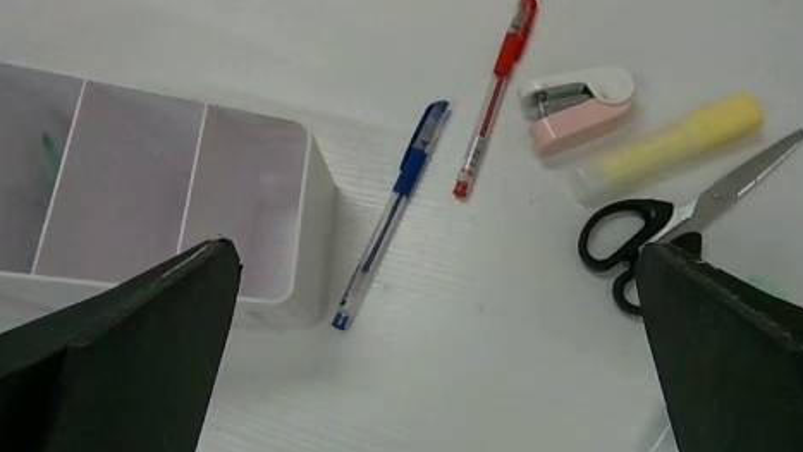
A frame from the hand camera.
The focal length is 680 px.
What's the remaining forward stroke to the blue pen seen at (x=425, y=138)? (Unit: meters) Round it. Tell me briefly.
Around 0.20 meters to go.
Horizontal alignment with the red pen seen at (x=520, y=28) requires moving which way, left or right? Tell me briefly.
Right, as far as I can tell.
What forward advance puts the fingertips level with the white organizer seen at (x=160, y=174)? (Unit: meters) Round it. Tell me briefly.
About 0.15 meters, forward only.
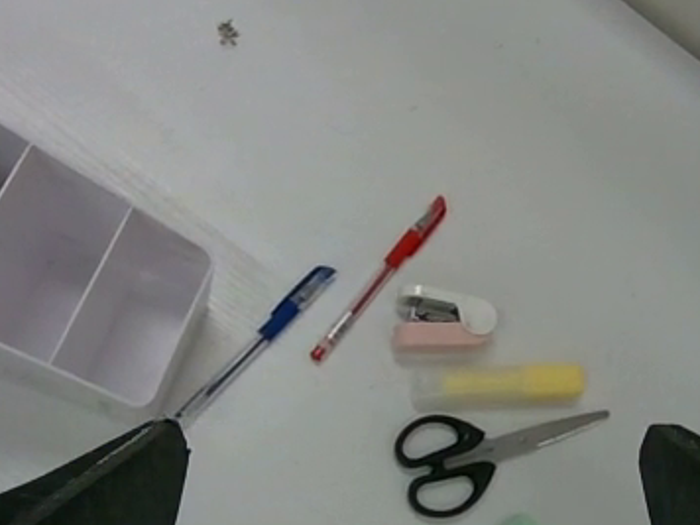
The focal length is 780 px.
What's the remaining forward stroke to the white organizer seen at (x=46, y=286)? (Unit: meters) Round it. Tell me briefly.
Around 0.23 meters to go.
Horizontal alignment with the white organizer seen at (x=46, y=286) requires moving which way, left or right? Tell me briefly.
Left, as far as I can tell.
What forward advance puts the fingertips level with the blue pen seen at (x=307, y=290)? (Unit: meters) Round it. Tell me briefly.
About 0.27 meters, forward only.
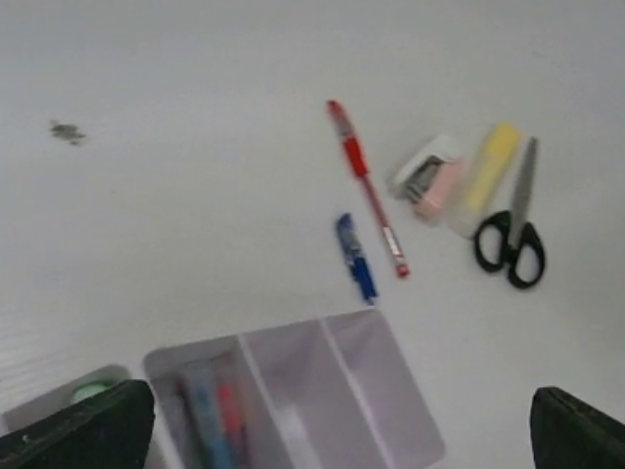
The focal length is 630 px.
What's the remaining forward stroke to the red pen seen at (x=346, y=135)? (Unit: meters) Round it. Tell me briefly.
Around 0.33 meters to go.
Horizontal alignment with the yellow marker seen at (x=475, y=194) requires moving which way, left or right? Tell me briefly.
Right, as far as I can tell.
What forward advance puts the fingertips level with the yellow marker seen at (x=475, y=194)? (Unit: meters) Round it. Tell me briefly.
About 0.31 meters, forward only.
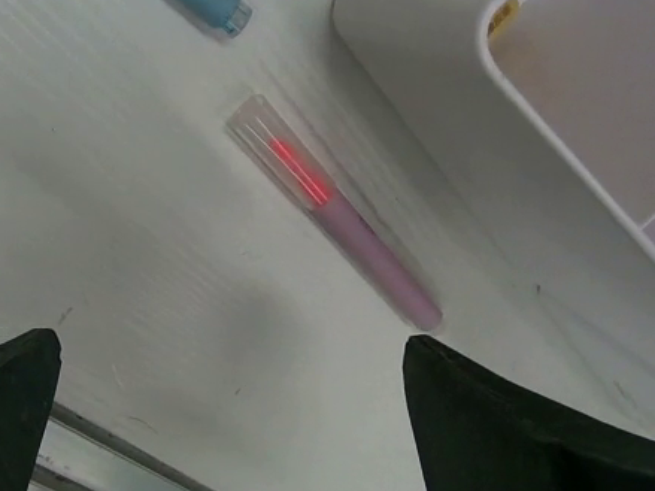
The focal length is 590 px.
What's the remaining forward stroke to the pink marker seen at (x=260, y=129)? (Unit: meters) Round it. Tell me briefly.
Around 0.06 meters to go.
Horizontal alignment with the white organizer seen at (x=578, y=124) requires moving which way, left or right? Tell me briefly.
Right, as far as I can tell.
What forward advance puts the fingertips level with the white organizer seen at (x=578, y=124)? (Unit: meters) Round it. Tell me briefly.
About 0.04 meters, forward only.
